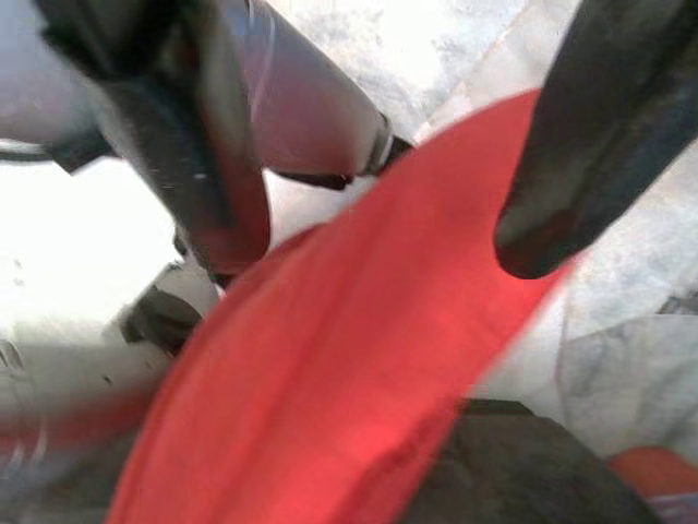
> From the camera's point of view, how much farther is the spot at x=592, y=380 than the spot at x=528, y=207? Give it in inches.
26.8
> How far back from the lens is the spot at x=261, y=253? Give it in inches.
3.6
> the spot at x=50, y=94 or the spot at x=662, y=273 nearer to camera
spot at x=50, y=94
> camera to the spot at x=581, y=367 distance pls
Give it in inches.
29.8
